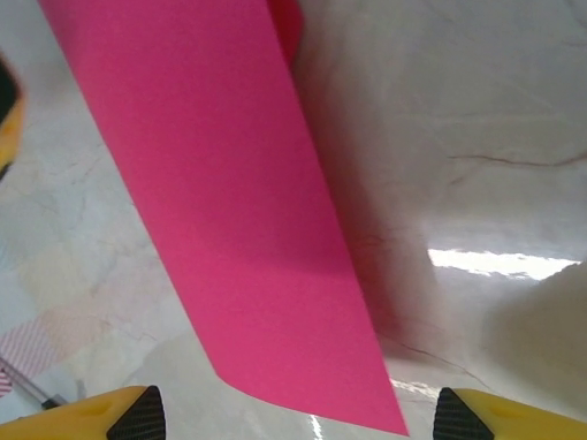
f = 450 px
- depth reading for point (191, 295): 16.3 cm
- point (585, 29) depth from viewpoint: 6.5 cm
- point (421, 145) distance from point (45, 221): 22.9 cm
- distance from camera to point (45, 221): 24.9 cm
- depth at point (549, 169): 7.5 cm
